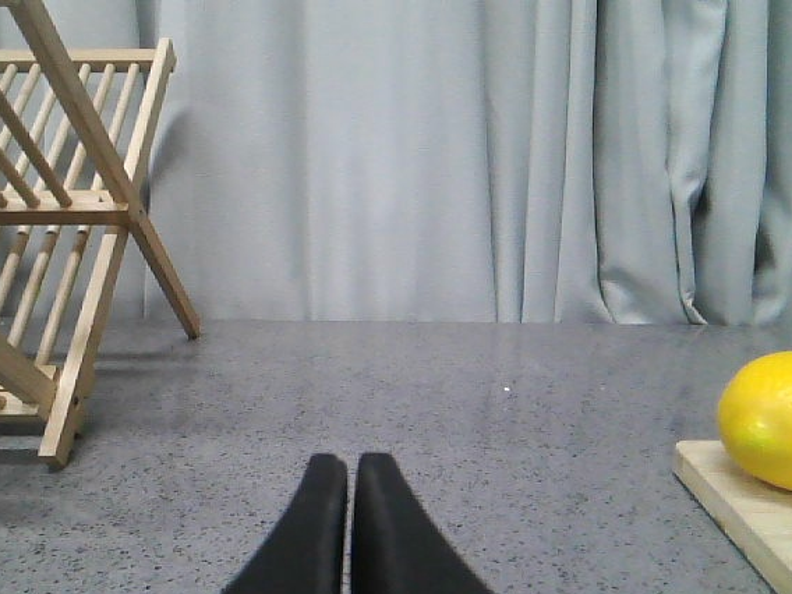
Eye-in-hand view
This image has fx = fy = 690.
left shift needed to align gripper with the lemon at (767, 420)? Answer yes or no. no
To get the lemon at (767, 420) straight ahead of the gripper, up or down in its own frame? down
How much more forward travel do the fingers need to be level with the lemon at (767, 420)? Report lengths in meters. 0.175
